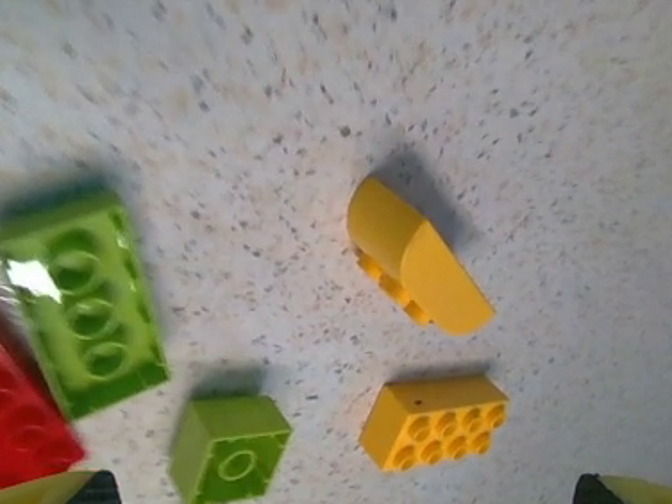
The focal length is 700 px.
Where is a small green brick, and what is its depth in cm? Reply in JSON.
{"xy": [229, 447], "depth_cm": 23.1}
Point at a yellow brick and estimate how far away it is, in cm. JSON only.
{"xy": [435, 420], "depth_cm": 29.1}
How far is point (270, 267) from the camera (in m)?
0.225
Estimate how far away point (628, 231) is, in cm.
33.2
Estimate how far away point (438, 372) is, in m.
0.308
